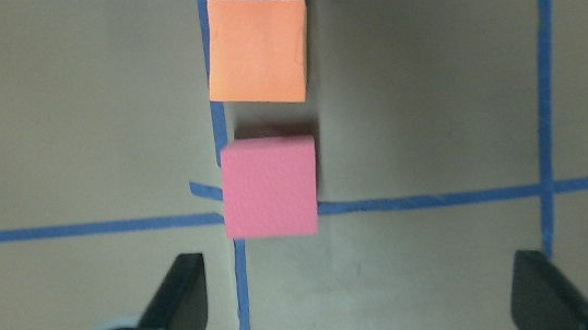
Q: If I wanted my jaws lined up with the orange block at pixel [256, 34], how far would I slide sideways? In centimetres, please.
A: 5.5 cm left, more or less.
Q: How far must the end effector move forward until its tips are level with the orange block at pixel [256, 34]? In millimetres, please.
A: Something like 164 mm.
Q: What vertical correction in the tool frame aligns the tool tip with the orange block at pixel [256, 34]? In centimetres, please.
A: Move 6.7 cm up.
